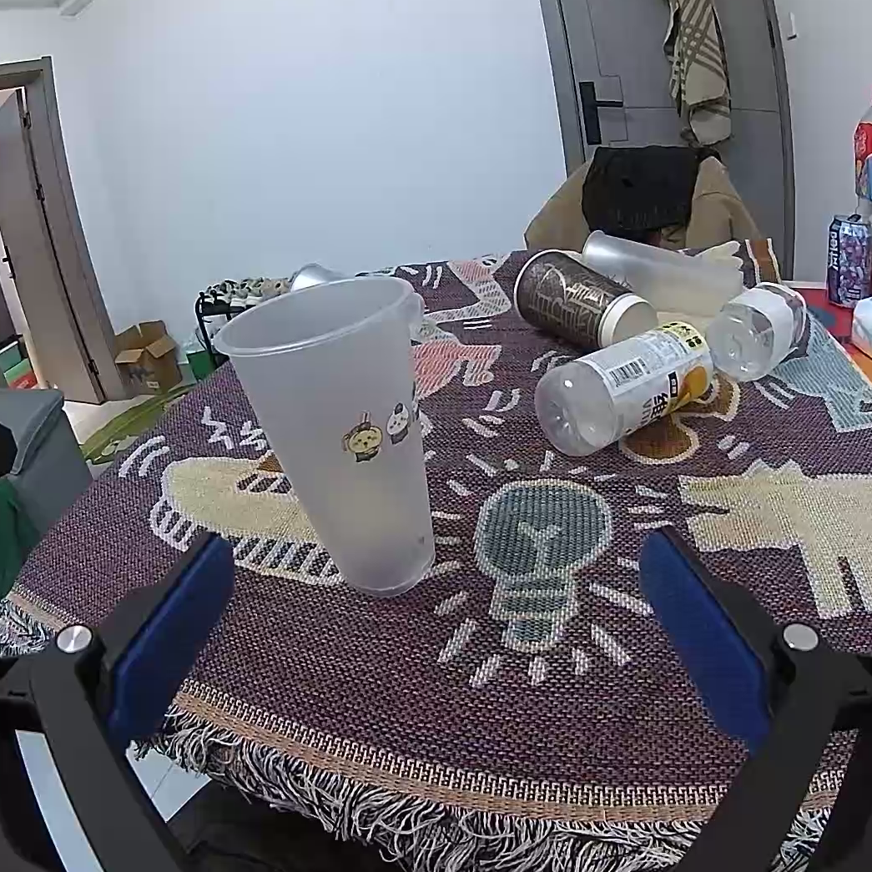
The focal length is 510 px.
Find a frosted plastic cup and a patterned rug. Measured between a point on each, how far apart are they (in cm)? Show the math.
Frosted plastic cup: pixel (320, 360), depth ~ 18.7 cm
Patterned rug: pixel (506, 722), depth ~ 18.2 cm
Gap in the image plane ~ 16.9 cm
Depth gap = 18.7 - 18.2 = 0.5 cm
Distance = sqrt(gap in the image plane**2 + depth gap**2) = sqrt(16.9**2 + 0.5**2) = 16.9 cm
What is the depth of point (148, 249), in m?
2.387
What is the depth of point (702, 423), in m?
0.347
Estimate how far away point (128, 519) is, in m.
0.342
